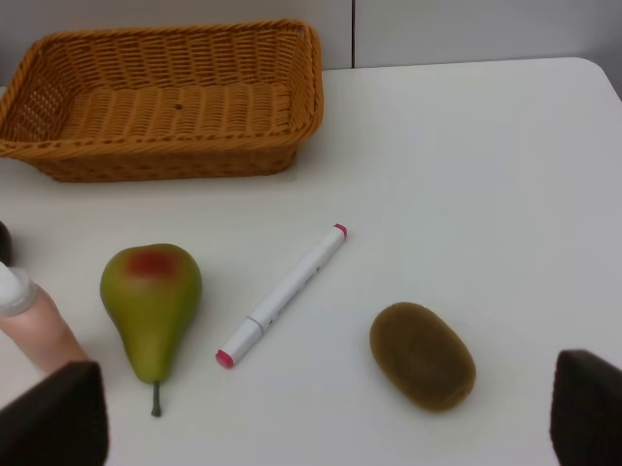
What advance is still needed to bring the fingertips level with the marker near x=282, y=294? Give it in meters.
It's 0.297 m.
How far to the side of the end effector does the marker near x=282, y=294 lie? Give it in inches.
1.0 in left to line up with the marker near x=282, y=294.
